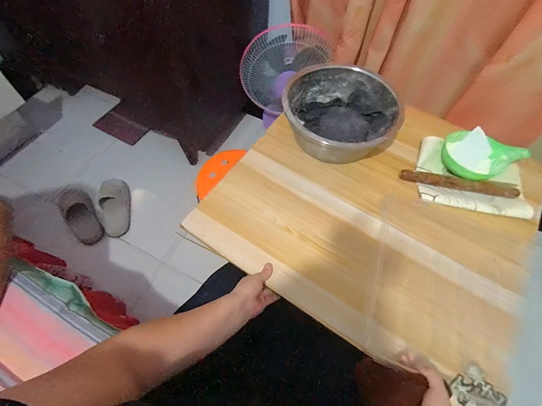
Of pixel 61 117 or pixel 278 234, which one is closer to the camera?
pixel 278 234

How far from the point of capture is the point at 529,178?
0.746 metres

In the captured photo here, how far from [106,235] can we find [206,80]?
0.816m

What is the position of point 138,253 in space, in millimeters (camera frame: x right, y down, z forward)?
(-555, 214, 1200)

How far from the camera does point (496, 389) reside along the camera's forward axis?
51.1 cm

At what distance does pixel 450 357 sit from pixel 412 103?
2.987 feet

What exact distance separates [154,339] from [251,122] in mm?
1329

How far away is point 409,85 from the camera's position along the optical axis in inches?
41.91

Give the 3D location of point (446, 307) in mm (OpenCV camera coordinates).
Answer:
(340, 203, 552)

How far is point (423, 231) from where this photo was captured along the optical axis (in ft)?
2.157

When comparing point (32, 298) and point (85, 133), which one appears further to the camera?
point (85, 133)

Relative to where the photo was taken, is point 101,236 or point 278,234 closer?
point 278,234

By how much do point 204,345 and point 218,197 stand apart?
1.078 feet

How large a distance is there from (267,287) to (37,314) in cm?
46.5

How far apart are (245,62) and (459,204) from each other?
943 millimetres

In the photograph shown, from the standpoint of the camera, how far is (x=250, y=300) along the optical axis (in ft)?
1.666

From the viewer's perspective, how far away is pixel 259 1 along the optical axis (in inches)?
45.94

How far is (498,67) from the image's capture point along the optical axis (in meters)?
0.894

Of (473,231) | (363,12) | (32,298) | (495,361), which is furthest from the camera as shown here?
(363,12)

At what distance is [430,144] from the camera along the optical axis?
2.410 ft

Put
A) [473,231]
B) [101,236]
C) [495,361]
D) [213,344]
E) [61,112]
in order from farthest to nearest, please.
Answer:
1. [61,112]
2. [101,236]
3. [473,231]
4. [495,361]
5. [213,344]

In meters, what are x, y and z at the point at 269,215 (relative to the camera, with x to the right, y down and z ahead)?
(-0.002, 0.028, 0.657)

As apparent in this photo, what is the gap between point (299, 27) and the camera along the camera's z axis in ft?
3.603
